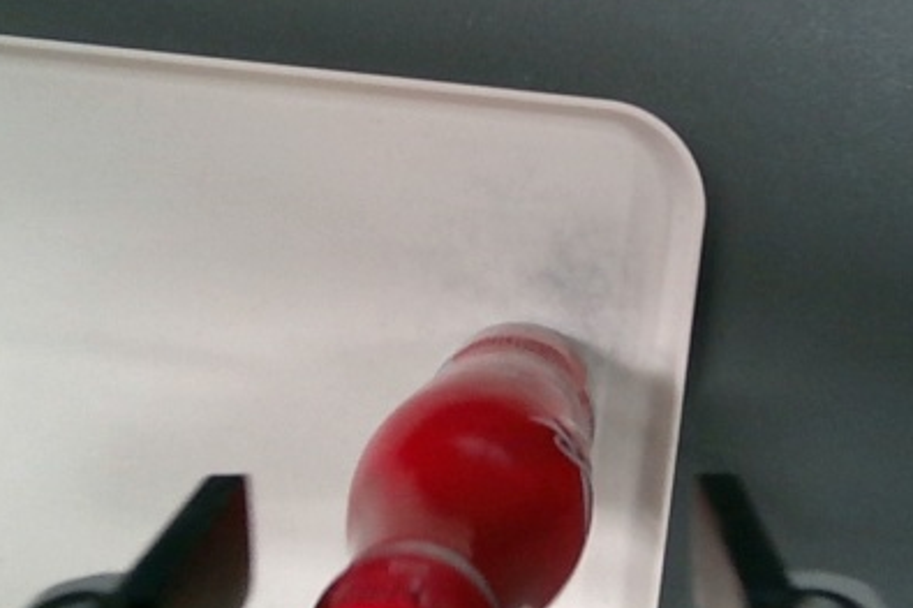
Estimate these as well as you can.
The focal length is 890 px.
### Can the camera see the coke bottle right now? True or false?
True

